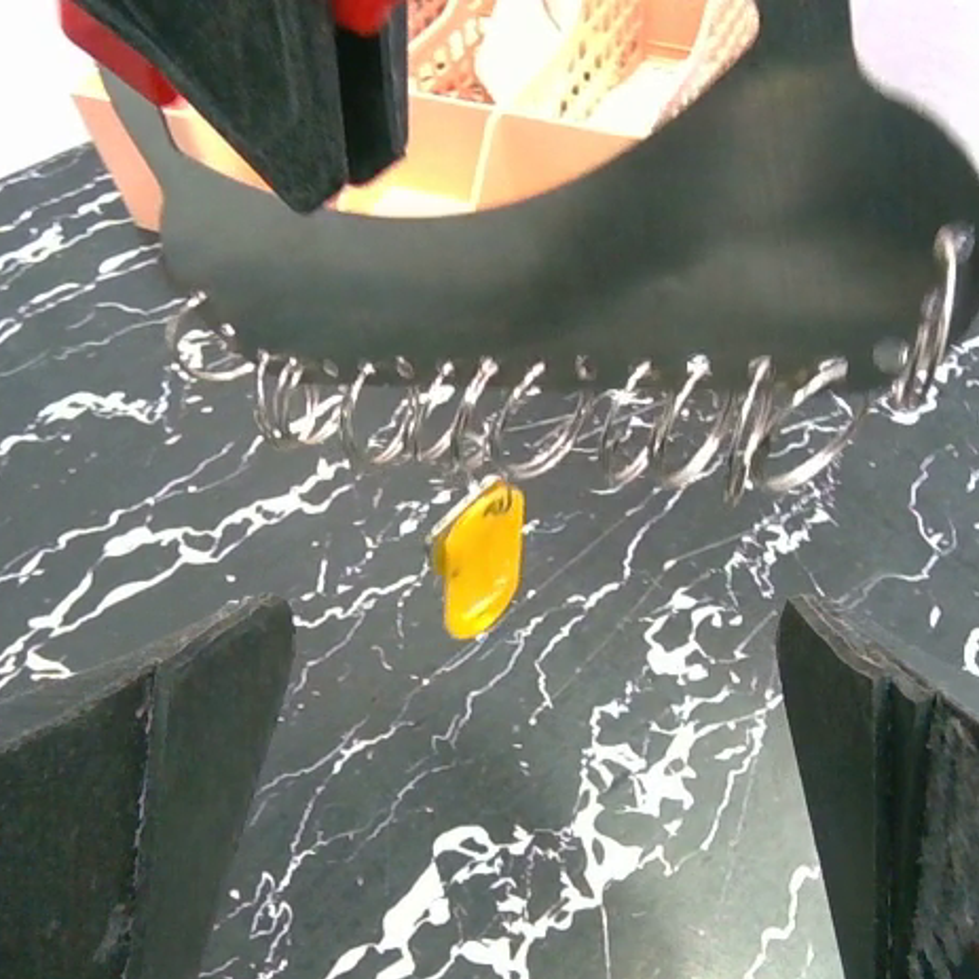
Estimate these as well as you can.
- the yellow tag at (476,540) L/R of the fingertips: Left.
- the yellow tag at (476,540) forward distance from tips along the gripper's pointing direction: 3cm.
